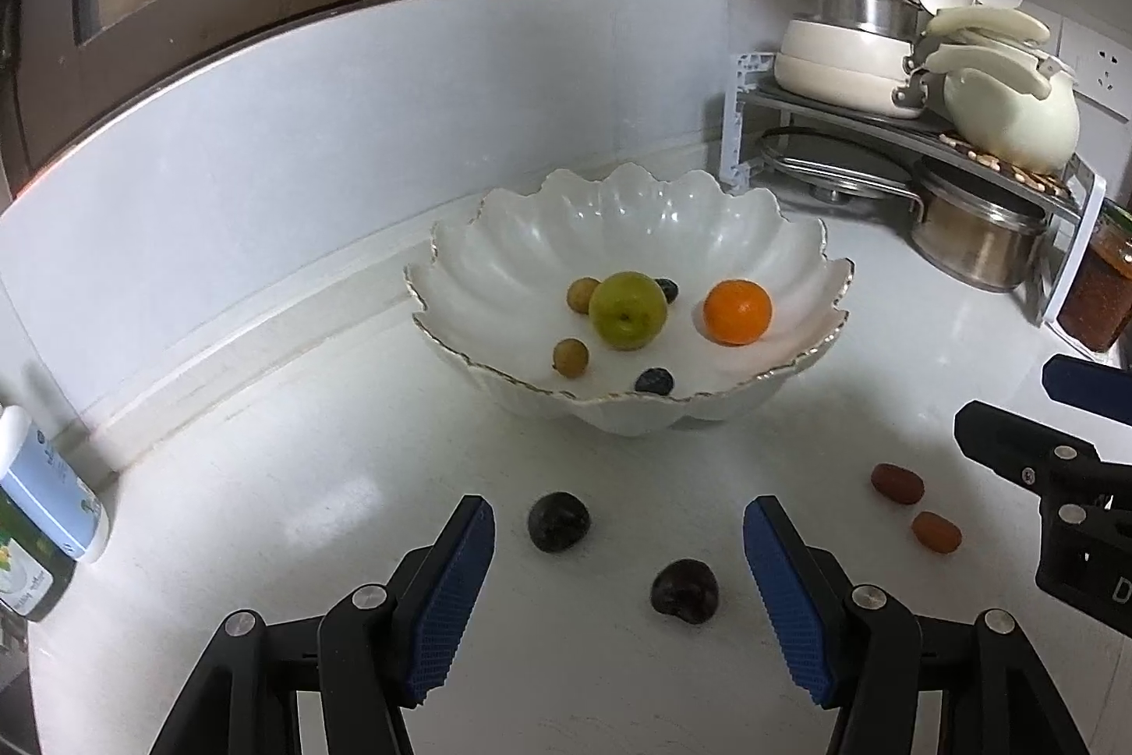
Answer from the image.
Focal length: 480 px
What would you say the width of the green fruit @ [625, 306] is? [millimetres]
46 mm wide.
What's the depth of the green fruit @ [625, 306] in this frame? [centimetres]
Maybe 28.3 cm.
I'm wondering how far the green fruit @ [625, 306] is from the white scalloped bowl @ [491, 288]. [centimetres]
11.7 cm
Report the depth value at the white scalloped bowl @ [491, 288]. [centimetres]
I'd estimate 34.2 cm.
